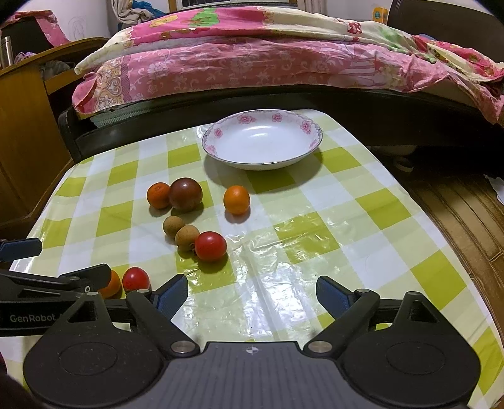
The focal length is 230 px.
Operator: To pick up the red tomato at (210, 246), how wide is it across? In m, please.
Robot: Approximately 0.03 m
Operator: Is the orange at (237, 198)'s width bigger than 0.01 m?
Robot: Yes
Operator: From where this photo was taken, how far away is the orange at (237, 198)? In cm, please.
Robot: Approximately 26 cm
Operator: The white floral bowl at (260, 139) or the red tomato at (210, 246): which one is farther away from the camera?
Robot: The white floral bowl
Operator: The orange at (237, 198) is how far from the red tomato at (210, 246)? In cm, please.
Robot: Approximately 7 cm
